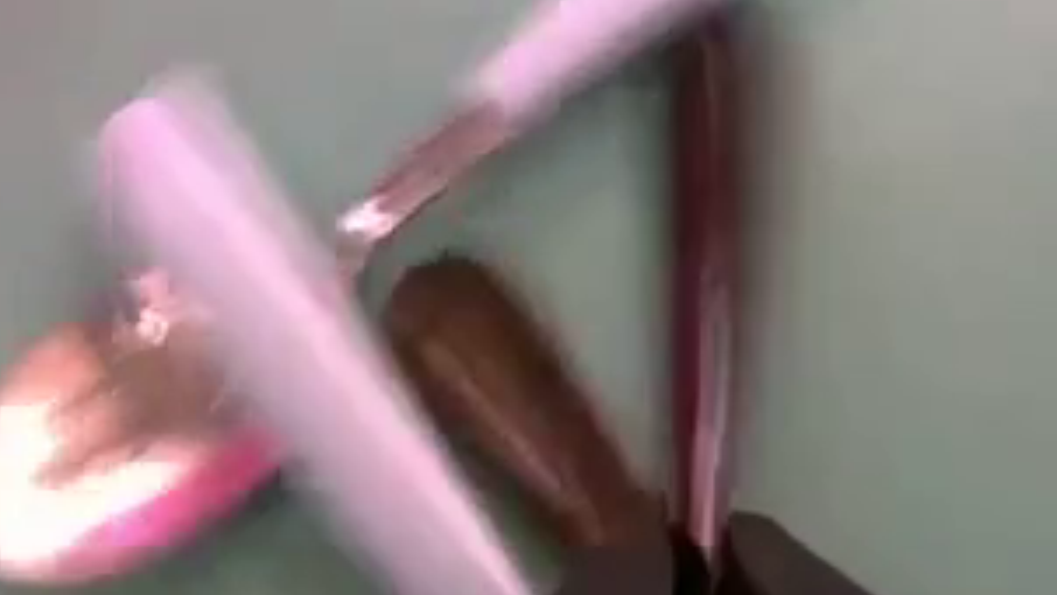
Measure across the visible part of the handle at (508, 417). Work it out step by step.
Actual size ≈ 1.2 cm
Opposite edges: (468, 444), (567, 378)
Size in the image = sqrt((567 - 468)^2 + (444 - 378)^2) = 119 px
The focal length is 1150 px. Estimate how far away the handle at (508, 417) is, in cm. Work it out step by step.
Distance from the camera = focal length * actual size / size in the image = 1150 * 1.2 / 119 = 11.6 cm
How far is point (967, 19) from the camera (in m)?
0.128
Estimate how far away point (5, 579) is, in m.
0.126
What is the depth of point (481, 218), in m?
0.127
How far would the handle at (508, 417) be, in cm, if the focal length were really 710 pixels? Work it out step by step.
Distance from the camera = focal length * actual size / size in the image = 710 * 1.2 / 119 = 7.2 cm
